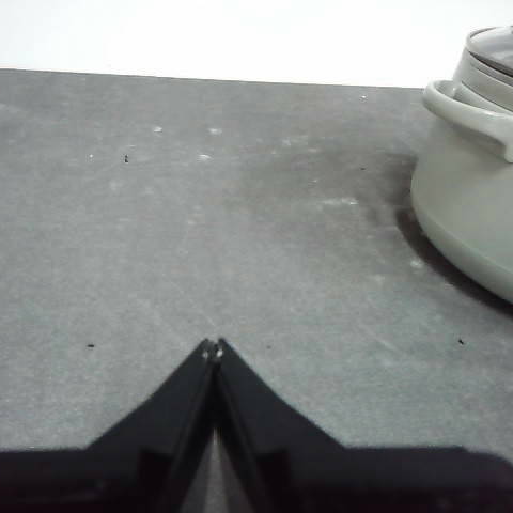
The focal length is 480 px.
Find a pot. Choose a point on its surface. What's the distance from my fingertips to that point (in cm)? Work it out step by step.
Where the fingertips would meet: at (212, 355), depth ~ 13.3 cm
Pot: at (479, 181), depth ~ 29.9 cm
Ahead = object depth - fingertip depth = 29.9 - 13.3 = 16.6 cm
Right of the fingertips ~ 16.3 cm
Down from the fingertips ~ -7.4 cm
Total distance = sqrt(ahead**2 + right**2 + down**2) = sqrt(16.6**2 + 16.3**2 + (-7.4)**2) = 24.4 cm
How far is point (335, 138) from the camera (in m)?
0.554
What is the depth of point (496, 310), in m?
0.322
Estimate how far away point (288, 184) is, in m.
0.453
